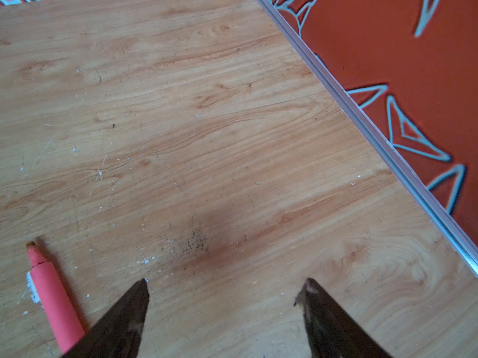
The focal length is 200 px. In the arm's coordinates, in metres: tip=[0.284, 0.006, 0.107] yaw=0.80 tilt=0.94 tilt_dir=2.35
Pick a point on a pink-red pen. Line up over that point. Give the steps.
Pink-red pen: pixel (52, 299)
Where the gripper would land: (221, 287)
Offset right in the image ≈ -0.130 m
Offset up in the image ≈ -0.007 m
Image right, in the arm's axes = (cos(yaw), sin(yaw)) = (cos(0.80), sin(0.80)) = (0.697, 0.717)
Image up, in the arm's axes = (-sin(yaw), cos(yaw)) = (-0.717, 0.697)
Move = offset right × image right + offset up × image up = -0.130 × (0.697, 0.717) + (-0.007) × (-0.717, 0.697) = (-0.086, -0.098) m
Goal = tip + move = (0.284, 0.006) + (-0.086, -0.098) = (0.198, -0.092) m
Distance to move = √((-0.086)² + (-0.098)²) = 0.130 m
Lined up before the move (within 0.02 m)? 0.130 ≥ 0.02, so no
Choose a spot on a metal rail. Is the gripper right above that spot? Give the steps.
Metal rail: pixel (381, 140)
Where the gripper would land: (221, 287)
Offset right in the image ≈ 0.249 m
Offset up in the image ≈ 0.186 m
Image right, in the arm's axes = (cos(yaw), sin(yaw)) = (cos(0.80), sin(0.80)) = (0.697, 0.717)
Image up, in the arm's axes = (-sin(yaw), cos(yaw)) = (-0.717, 0.697)
Move = offset right × image right + offset up × image up = 0.249 × (0.697, 0.717) + 0.186 × (-0.717, 0.697) = (0.040, 0.308) m
Goal = tip + move = (0.284, 0.006) + (0.040, 0.308) = (0.324, 0.314) m
Distance to move = √(0.040² + 0.308²) = 0.311 m
Lined up (within 0.02 m)? 0.311 ≥ 0.02, so no
